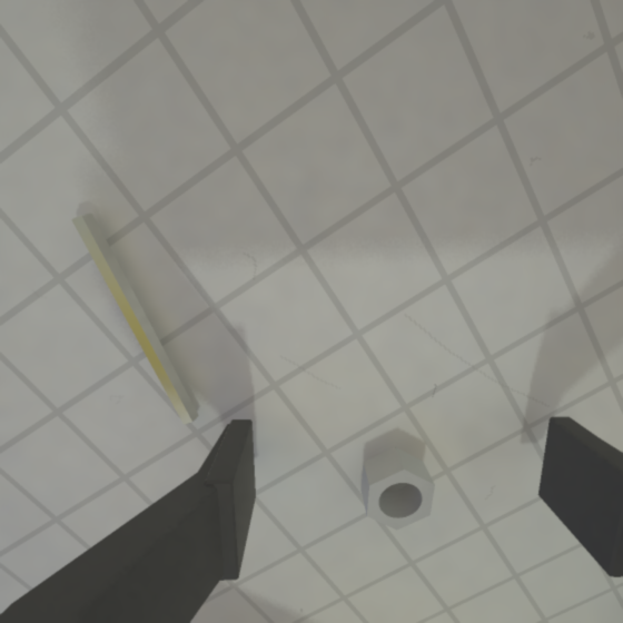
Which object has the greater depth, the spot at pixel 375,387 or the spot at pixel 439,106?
the spot at pixel 375,387
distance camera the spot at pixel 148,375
approx. 10.0 centimetres
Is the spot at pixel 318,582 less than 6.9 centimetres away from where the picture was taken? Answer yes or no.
no
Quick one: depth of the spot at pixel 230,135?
approx. 8.3 centimetres
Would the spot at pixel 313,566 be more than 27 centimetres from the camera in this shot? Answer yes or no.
no
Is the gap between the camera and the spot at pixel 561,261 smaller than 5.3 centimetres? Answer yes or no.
no
